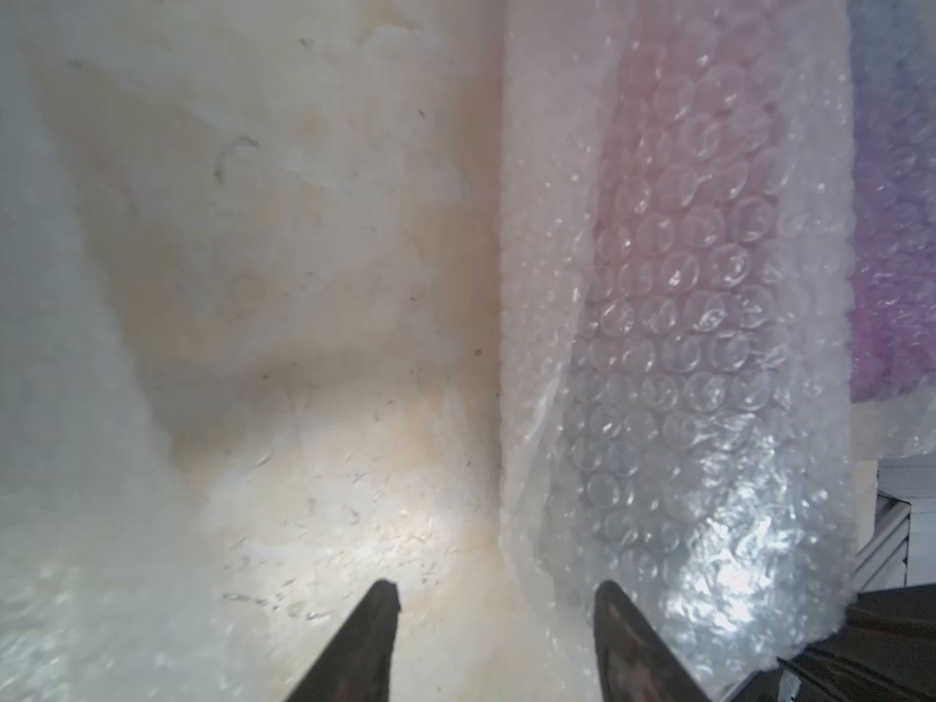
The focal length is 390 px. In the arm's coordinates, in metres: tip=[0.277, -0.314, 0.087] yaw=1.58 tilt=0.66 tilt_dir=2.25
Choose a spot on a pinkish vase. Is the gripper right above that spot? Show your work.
Pinkish vase: at (676, 183)
Where the gripper would land: (386, 484)
Offset right in the image ≈ 0.046 m
Offset up in the image ≈ 0.090 m
Image right, in the arm's axes = (cos(yaw), sin(yaw)) = (cos(1.58), sin(1.58)) = (-0.009, 1.000)
Image up, in the arm's axes = (-sin(yaw), cos(yaw)) = (-1.000, -0.009)
Move = offset right · image right + offset up · image up = 0.046 · (-0.009, 1.000) + 0.090 · (-1.000, -0.009) = (-0.090, 0.045) m
Goal = tip + move = (0.277, -0.314) + (-0.090, 0.045) = (0.187, -0.269) m
Distance to move = √((-0.090)² + 0.045²) = 0.101 m
Lined up (within 0.02 m)? 0.101 ≥ 0.02, so no
